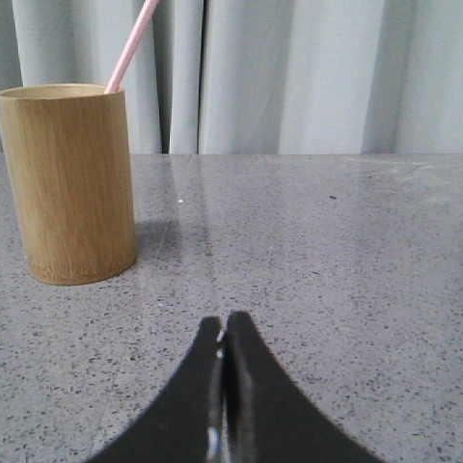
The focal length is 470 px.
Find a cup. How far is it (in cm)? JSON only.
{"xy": [64, 130], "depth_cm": 29.1}
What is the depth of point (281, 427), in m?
0.07
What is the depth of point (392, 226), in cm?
43.1
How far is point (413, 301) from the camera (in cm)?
31.1
